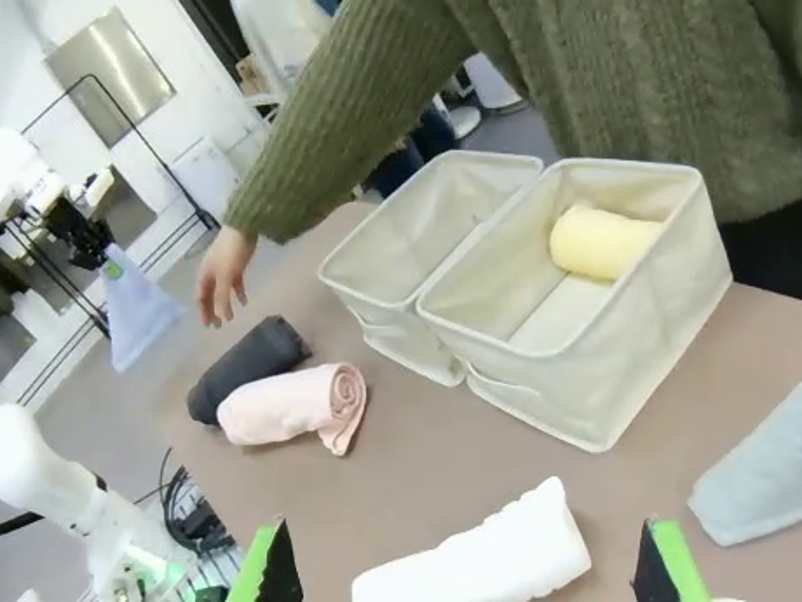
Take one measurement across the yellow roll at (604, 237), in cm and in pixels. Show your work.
Physical span ≈ 7.9 cm
Edges: (595, 278), (610, 214)
Span in pixels = √((610 - 595)² + (278 - 214)²) = 66 px
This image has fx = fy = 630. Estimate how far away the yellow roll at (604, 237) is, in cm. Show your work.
Distance from the camera = focal length × physical span / span in pixels = 630 × 7.9 / 66 = 75.4 cm
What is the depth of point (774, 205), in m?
0.646
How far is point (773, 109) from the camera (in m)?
0.579
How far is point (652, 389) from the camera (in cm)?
62.7
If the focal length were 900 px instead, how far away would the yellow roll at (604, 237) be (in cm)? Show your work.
Distance from the camera = focal length × physical span / span in pixels = 900 × 7.9 / 66 = 107.7 cm
